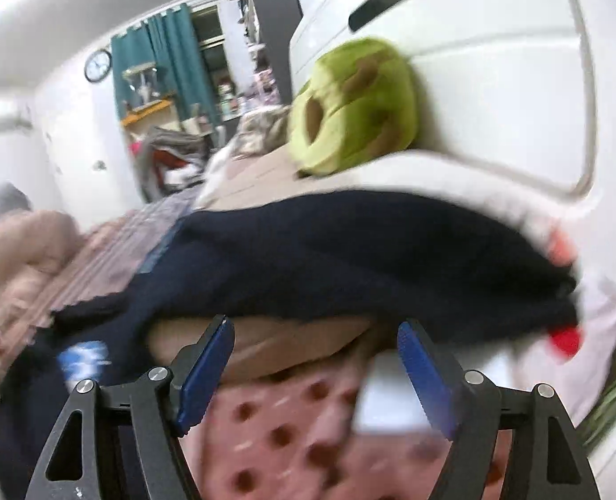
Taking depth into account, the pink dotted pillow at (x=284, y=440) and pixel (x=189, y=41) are 327.6 centimeters apart.
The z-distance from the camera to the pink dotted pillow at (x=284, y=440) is 15.5 centimeters.
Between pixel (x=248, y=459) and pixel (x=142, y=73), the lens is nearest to pixel (x=248, y=459).
